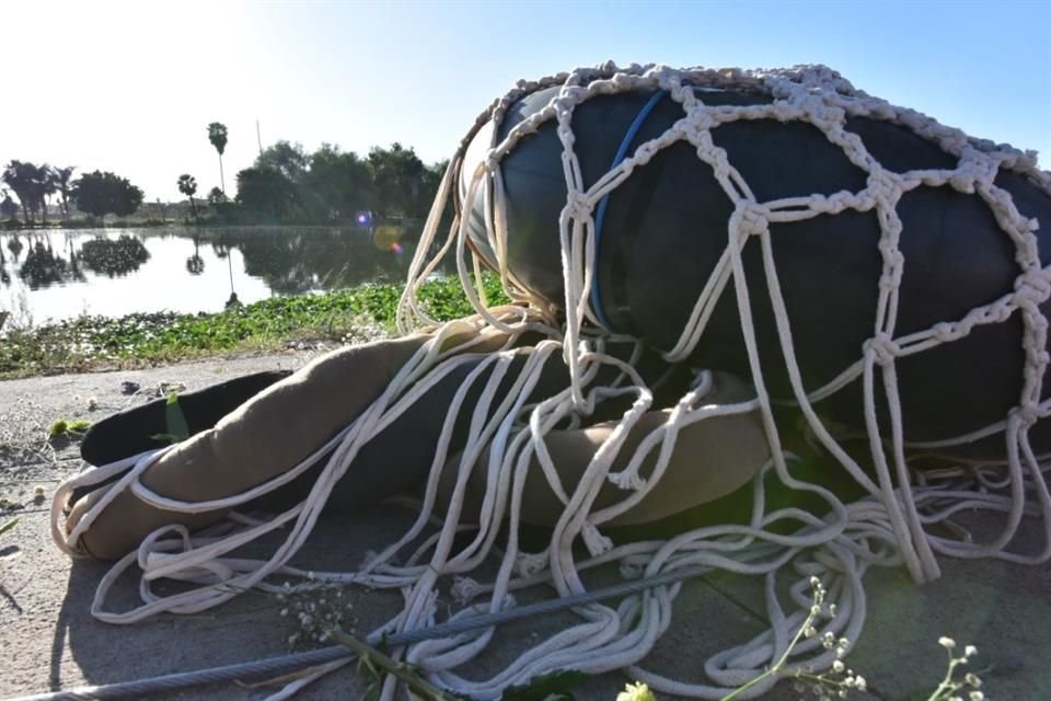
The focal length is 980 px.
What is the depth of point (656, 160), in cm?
127.6
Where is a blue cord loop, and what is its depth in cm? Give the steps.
Pixel: (607, 202)
Endpoints: (596, 315), (659, 90)
Apparent span = √((659 - 596)² + (315 - 90)²) = 234 px
Physical span ≈ 30.8 cm
Depth = focal length · physical span / apparent span = 980 · 30.8 / 234 = 129.0 cm
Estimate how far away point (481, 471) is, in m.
1.26
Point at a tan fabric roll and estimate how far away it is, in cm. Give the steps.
Pixel: (250, 444)
Endpoints: (82, 546), (424, 335)
Apparent span = √((424 - 82)² + (546 - 335)²) = 402 px
Physical span ≈ 52.0 cm
Depth = focal length · physical span / apparent span = 980 · 52.0 / 402 = 126.8 cm
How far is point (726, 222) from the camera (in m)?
1.26
